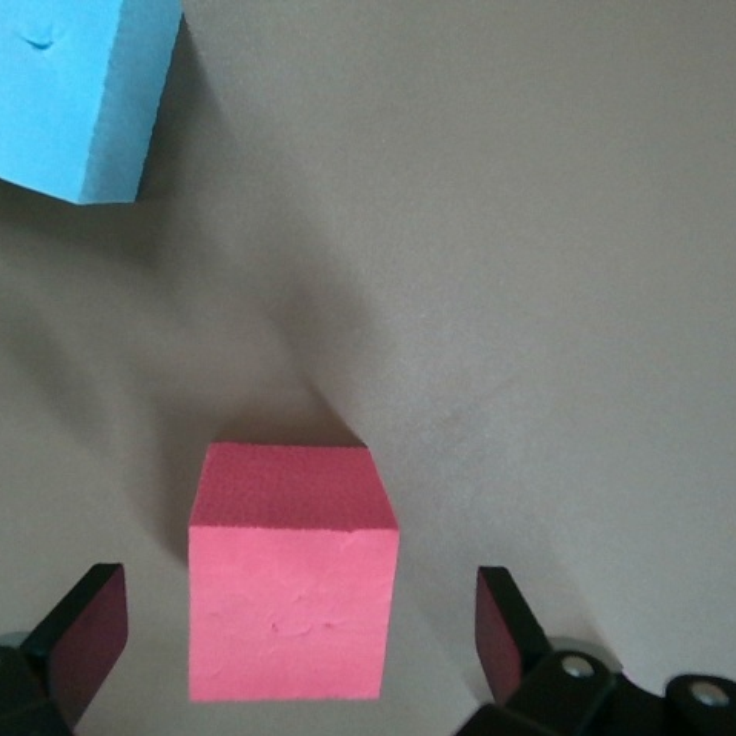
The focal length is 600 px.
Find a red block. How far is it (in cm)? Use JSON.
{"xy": [291, 590], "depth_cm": 15.6}
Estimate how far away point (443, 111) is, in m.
0.191
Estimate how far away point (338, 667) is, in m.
0.165
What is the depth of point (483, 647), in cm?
14.3
